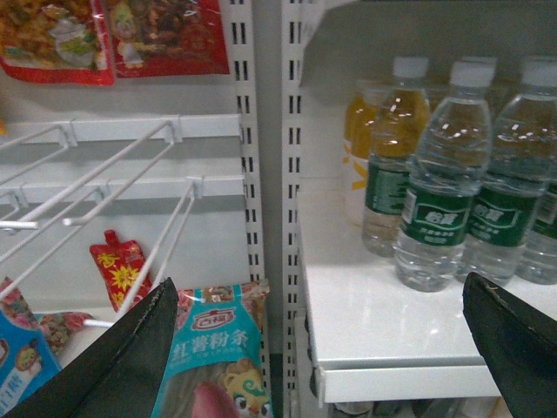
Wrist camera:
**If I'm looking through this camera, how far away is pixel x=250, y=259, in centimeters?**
Approximately 66.9 centimeters.

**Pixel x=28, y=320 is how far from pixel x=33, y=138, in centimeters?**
Approximately 23.7 centimeters.

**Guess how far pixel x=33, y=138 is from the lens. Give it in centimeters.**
Approximately 46.3 centimeters.

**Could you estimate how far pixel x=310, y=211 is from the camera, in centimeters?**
Approximately 53.0 centimeters.

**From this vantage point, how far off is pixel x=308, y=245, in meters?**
Approximately 0.456 meters.

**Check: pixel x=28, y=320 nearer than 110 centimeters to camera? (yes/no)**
Yes.

